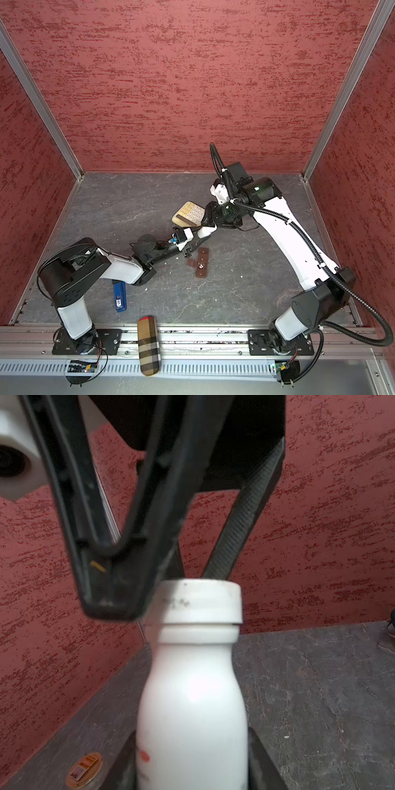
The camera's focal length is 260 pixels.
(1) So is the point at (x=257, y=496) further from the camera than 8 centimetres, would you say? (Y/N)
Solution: Y.
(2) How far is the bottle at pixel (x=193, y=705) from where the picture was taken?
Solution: About 6.8 centimetres.
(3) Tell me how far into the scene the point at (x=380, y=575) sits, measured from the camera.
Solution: About 53.5 centimetres.
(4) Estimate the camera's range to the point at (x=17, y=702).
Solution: About 48.1 centimetres.
